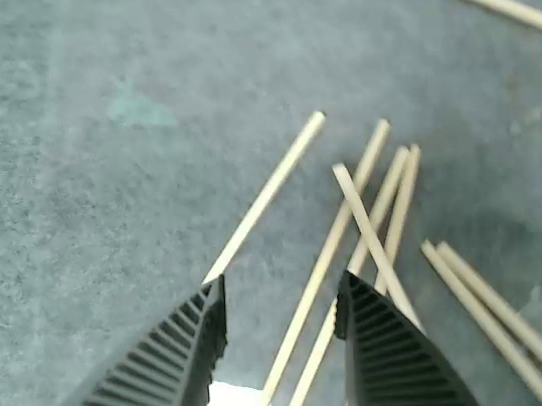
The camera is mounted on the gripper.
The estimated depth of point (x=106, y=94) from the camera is 9.5 in.
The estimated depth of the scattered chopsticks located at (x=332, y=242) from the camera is 8.6 in.
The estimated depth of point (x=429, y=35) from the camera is 8.9 in.
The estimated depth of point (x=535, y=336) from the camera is 7.9 in.
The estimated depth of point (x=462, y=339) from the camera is 8.1 in.
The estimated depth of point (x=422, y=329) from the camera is 8.2 in.
